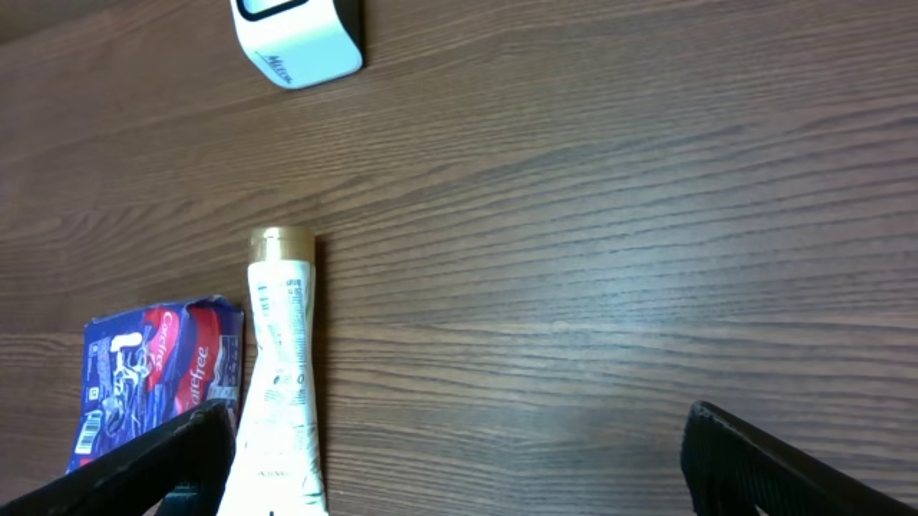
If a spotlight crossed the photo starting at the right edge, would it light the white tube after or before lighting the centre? after
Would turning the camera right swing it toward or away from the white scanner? away from
